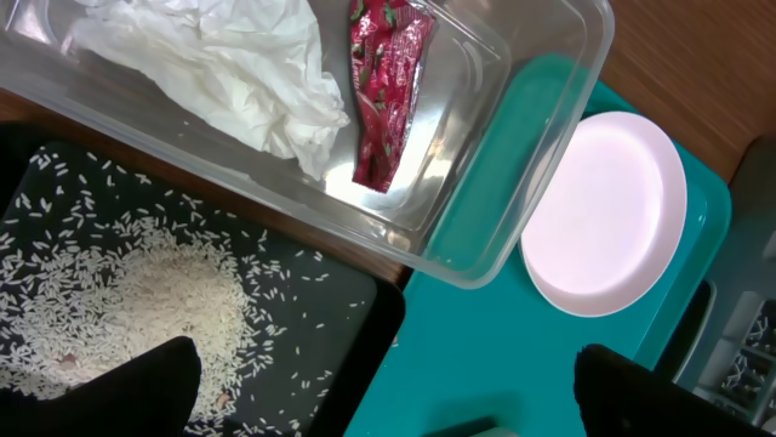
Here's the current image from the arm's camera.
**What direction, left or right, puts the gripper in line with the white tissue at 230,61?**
Left.

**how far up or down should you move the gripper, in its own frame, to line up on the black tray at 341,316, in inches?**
Down: 5.4 in.

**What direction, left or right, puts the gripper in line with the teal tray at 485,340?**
Right.

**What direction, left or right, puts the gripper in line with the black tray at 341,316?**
Left.

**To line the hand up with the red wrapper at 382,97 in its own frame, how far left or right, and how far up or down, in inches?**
Left: 0.2 in; up: 1.2 in.

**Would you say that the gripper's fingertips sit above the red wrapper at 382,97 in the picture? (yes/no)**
No.

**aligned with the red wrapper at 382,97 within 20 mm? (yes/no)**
No.

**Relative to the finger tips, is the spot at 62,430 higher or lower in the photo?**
Lower.

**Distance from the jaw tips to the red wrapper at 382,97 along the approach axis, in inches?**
About 7.8 in.

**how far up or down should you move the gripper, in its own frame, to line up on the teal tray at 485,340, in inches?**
Down: 7.4 in.

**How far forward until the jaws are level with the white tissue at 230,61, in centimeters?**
About 18.0 cm.

